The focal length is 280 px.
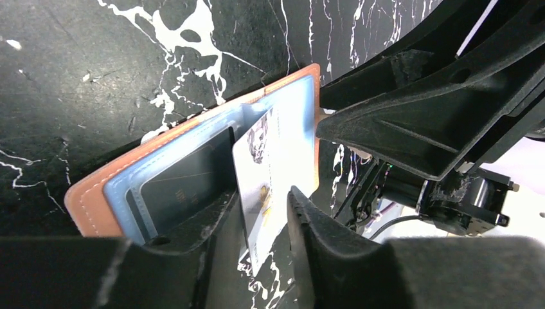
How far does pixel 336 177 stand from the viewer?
0.946 ft

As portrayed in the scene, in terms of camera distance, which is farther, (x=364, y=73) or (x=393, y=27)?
(x=393, y=27)

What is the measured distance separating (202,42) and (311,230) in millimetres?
87

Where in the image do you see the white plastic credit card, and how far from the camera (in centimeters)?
(256,160), 14.1 centimeters

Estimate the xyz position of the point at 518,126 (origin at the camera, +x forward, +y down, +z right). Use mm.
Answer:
(142, -16, 130)

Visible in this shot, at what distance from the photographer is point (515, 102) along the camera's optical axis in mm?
128

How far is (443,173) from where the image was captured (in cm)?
16.4

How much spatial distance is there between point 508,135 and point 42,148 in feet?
0.680

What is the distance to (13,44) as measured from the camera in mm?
71

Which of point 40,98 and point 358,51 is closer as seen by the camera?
point 40,98

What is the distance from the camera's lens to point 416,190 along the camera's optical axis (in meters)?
0.391

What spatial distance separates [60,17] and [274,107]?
9.7cm

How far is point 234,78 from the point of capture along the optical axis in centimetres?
13.6

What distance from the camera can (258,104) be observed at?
0.144 metres

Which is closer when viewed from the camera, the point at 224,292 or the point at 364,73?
the point at 224,292

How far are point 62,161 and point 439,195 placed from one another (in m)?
0.400

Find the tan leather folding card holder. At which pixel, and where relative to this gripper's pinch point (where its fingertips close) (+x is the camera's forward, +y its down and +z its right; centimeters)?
(96,196), offset (-5.7, -0.5, -5.5)

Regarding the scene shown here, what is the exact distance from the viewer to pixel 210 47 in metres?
0.120

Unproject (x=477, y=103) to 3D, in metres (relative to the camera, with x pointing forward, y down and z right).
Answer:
(0.141, -0.027, 0.108)
